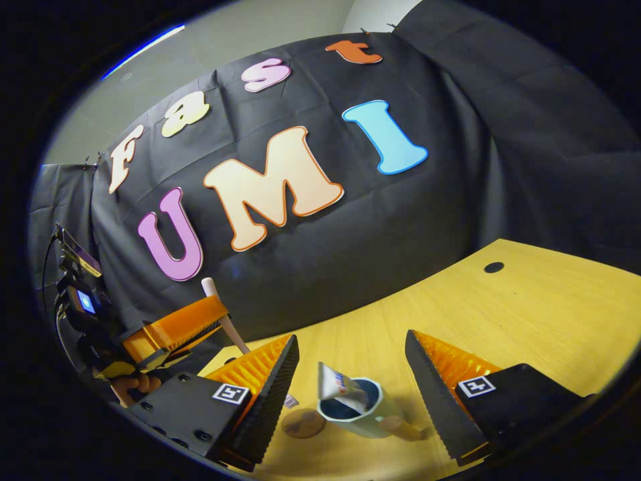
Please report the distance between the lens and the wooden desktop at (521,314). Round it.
8 inches.

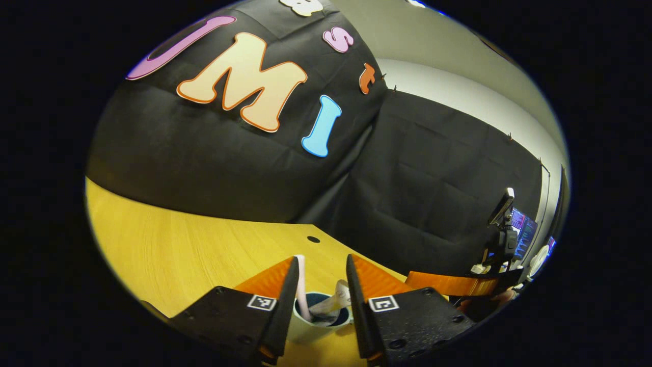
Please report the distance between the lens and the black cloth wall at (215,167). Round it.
15 inches.

